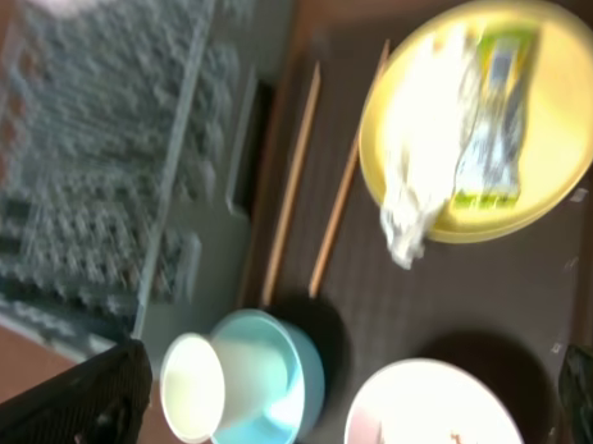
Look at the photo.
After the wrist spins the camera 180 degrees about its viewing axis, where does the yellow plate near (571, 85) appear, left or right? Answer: left
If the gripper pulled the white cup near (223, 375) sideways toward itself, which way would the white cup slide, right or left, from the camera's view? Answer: right
